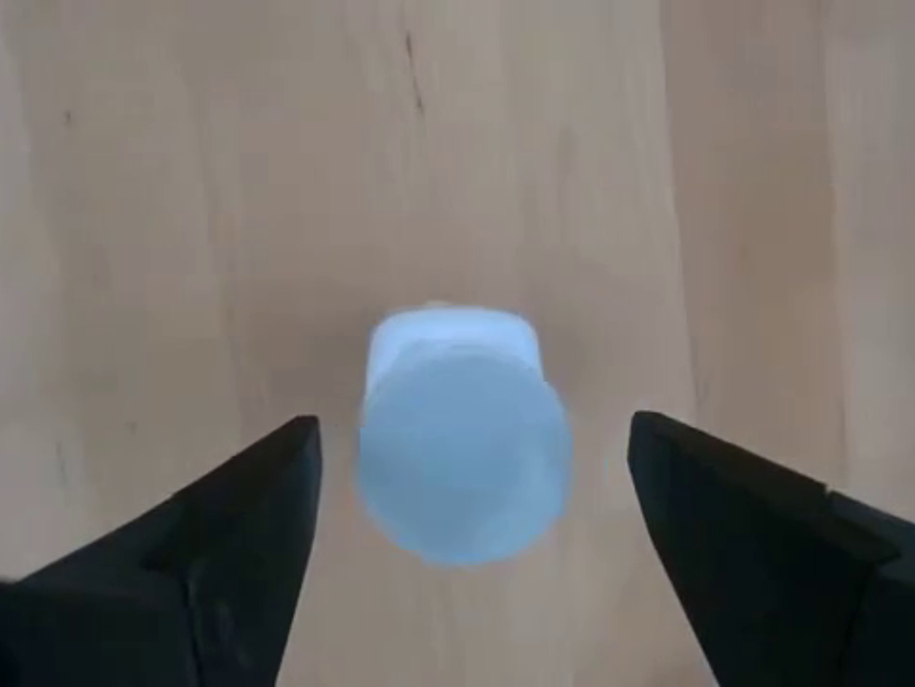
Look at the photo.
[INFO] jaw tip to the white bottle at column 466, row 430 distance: 0.5 centimetres.
